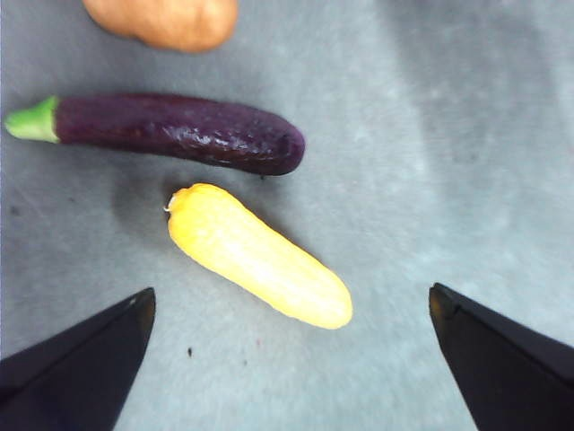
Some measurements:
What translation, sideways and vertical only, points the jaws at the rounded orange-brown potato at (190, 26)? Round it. left 6 cm, then up 9 cm
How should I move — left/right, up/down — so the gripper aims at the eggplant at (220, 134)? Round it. left 4 cm, then up 3 cm
